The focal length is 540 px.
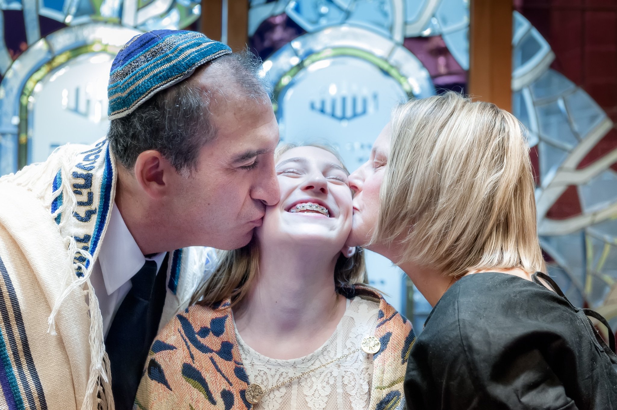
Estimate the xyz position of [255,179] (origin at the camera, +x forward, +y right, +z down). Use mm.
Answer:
(1530, -152, -72)

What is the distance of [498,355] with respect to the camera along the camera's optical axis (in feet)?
3.41

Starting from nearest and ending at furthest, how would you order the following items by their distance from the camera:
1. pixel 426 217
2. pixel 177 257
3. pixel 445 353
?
pixel 445 353, pixel 426 217, pixel 177 257

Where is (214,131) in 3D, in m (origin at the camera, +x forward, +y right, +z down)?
(1.45, -0.25, -0.20)

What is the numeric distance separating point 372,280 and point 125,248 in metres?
1.56

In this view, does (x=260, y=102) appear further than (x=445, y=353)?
Yes

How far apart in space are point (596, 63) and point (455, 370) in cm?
259

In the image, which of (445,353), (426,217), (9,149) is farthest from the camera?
(9,149)

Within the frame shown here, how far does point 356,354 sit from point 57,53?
2415mm

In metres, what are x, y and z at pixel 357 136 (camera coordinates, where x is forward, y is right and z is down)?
(2.91, 0.27, -0.37)

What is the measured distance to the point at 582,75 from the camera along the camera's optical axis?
9.84ft

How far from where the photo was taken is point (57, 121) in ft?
9.42

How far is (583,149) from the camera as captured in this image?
2.96m

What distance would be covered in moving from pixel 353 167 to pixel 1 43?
2.01 metres

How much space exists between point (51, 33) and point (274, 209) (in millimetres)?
2100

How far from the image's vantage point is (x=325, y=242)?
149 cm

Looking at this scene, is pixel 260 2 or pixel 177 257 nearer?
pixel 177 257

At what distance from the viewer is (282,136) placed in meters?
2.94

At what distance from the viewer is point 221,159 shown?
1464mm

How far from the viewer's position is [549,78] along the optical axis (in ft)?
9.78

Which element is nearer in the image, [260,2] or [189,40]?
[189,40]

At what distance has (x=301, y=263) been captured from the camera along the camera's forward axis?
1.53 m

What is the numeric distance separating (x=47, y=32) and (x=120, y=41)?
392mm
